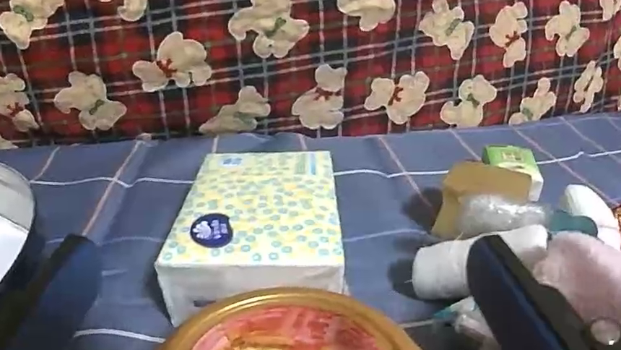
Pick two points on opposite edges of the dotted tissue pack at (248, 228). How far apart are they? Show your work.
Physical size ~ 9.7 cm
Endpoints: (162, 245), (338, 211)
Size in pixels = sqrt((338 - 162)**2 + (245 - 211)**2) = 179 px
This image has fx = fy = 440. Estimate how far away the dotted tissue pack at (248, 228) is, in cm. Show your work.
Distance = focal length * physical size / size in pixels = 440 * 9.7 / 179 = 23.8 cm
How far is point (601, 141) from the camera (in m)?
0.444
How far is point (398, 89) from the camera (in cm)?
48.4
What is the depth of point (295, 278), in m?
0.201
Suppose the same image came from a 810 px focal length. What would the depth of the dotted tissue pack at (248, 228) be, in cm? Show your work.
Distance = focal length * physical size / size in pixels = 810 * 9.7 / 179 = 43.9 cm
